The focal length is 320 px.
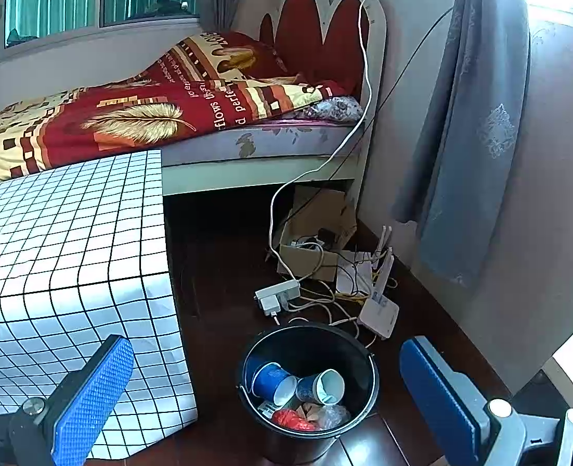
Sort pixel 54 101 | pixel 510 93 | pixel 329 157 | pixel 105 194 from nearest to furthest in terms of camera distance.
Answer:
pixel 510 93, pixel 105 194, pixel 329 157, pixel 54 101

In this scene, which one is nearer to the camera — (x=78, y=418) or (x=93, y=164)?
(x=78, y=418)

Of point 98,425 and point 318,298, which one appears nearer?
point 98,425

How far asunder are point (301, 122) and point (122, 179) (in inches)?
23.31

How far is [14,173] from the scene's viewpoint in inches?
26.03

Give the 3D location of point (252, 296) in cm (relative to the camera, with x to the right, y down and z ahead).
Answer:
(-10.4, 19.7, 98.6)

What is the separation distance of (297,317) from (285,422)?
40.5 centimetres

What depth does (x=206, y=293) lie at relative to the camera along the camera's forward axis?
971mm

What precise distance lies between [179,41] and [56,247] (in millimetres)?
2025

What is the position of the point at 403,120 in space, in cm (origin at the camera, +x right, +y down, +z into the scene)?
(38.4, -36.9, 95.0)

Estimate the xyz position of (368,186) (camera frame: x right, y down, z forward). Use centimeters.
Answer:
(31.6, -17.9, 119.4)

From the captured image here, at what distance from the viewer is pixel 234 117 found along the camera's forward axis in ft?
2.91

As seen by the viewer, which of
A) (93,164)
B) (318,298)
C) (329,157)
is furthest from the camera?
(329,157)

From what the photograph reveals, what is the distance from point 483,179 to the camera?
20.86 inches

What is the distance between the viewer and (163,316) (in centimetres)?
42.3

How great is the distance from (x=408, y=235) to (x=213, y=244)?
71.3 cm

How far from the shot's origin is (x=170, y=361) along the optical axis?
0.48 metres

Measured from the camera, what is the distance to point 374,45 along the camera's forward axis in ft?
3.06

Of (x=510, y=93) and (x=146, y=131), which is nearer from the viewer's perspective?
(x=510, y=93)

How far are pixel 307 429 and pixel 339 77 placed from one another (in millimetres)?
1145

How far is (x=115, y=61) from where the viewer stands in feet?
5.71

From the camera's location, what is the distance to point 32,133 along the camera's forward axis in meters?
0.69

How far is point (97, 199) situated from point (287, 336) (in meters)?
0.46
